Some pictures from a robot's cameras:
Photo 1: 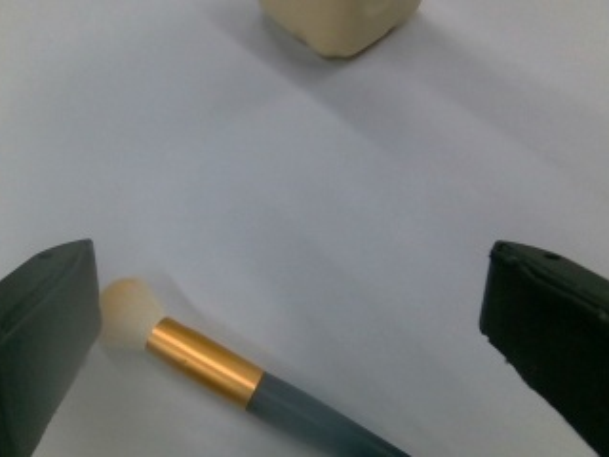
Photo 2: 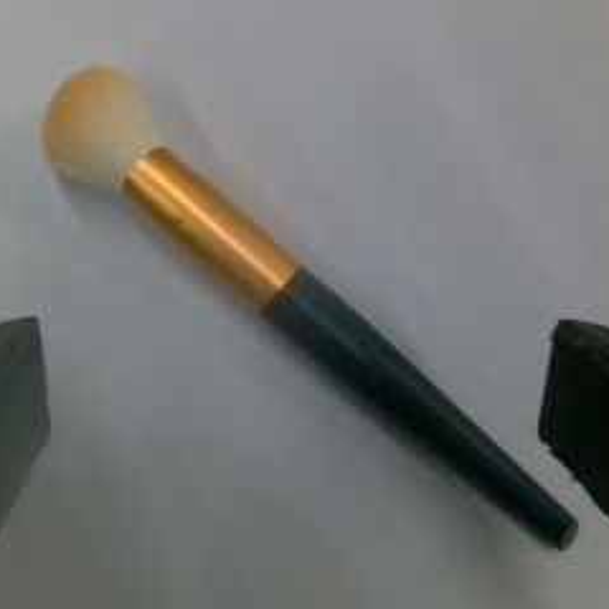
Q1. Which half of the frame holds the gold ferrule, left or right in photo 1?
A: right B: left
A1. B

